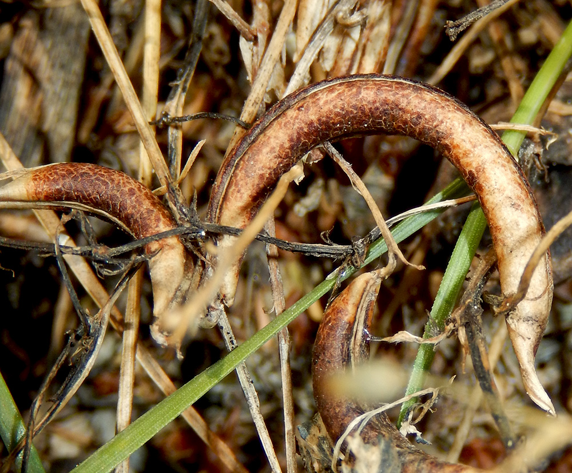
**Estimate the distance that separates the thin dry twig at pixel (373,209) and the astragalus hamosus pod at pixel (422,126).**
0.7 cm

**Find the distance between the thin dry twig at pixel (373,209) and the camera.**
4.5 cm

**How far is it from the curled dry stem at pixel (225,265) over to the spot at pixel (425,245)?**
2.9 cm

